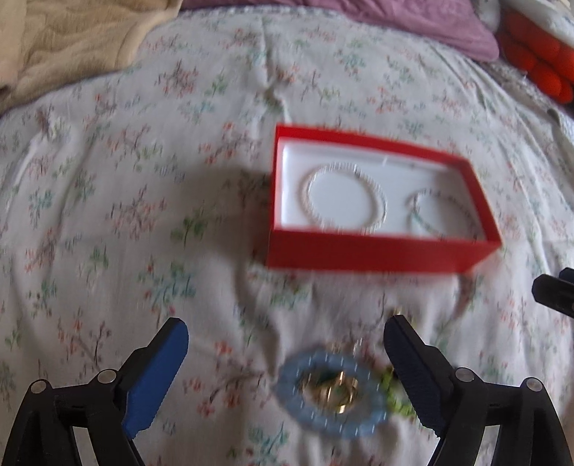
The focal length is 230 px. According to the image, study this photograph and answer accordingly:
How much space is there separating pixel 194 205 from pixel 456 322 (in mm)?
260

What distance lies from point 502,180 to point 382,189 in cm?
24.5

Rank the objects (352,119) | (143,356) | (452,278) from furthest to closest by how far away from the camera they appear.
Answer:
(352,119)
(452,278)
(143,356)

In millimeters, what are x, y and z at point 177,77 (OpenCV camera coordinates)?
(-148, -213, 295)

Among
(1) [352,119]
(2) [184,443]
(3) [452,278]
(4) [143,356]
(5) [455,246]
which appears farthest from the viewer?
(1) [352,119]

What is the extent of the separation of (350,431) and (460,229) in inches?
7.29

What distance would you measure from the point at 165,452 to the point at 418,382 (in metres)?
0.177

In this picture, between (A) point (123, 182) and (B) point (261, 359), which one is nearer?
(B) point (261, 359)

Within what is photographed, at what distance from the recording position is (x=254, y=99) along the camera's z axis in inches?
11.34

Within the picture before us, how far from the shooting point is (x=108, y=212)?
209mm

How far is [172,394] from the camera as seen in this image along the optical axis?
0.491ft

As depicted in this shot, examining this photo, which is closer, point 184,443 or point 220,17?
point 184,443

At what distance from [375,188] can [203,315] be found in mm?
166

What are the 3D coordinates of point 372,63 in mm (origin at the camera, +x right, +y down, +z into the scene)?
(130, -261, 333)

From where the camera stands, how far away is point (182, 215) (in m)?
0.215

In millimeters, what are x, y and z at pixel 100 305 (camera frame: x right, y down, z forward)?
(-152, 58, 172)

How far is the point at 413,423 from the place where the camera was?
155 mm

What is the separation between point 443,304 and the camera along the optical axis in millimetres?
204

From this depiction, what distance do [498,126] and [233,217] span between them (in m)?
0.462

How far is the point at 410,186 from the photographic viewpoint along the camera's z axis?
0.700 ft

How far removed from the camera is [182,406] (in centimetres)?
14.7

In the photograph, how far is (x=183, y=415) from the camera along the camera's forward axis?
0.470 ft
